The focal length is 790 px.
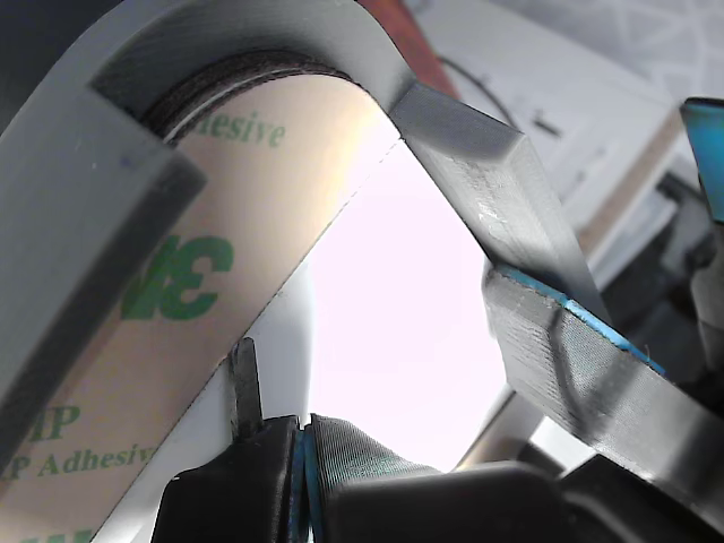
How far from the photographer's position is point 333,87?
0.10m

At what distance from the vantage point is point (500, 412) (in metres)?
0.19

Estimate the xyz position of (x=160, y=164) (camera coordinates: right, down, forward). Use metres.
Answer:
(-0.019, -0.011, 0.066)

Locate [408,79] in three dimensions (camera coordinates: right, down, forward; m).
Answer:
(0.005, -0.031, 0.113)

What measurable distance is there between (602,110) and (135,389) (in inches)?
67.67

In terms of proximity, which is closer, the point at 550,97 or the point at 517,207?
the point at 517,207

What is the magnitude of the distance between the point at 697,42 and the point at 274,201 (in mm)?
2133

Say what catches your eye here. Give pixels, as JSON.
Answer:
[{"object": "protective film", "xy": [170, 338]}, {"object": "grey fixture", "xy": [485, 191]}]

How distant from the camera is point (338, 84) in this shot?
9.7 cm

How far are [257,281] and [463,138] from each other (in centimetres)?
3.5

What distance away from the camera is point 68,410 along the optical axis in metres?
0.09

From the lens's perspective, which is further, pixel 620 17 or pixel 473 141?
pixel 620 17

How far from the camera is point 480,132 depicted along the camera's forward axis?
0.352 feet

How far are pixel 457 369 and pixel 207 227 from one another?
83 mm

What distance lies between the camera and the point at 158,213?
0.07m

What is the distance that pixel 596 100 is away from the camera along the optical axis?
1.68 metres

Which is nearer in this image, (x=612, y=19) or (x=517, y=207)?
(x=517, y=207)

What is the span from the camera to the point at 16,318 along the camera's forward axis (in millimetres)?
67
